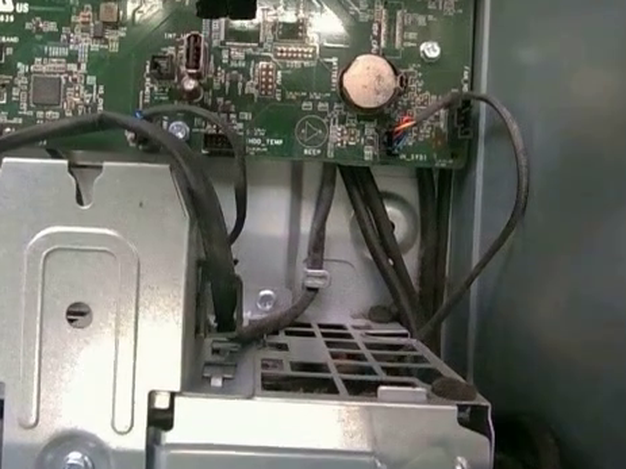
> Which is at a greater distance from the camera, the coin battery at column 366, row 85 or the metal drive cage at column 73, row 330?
the coin battery
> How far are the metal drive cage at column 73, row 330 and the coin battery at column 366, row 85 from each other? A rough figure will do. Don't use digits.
five inches
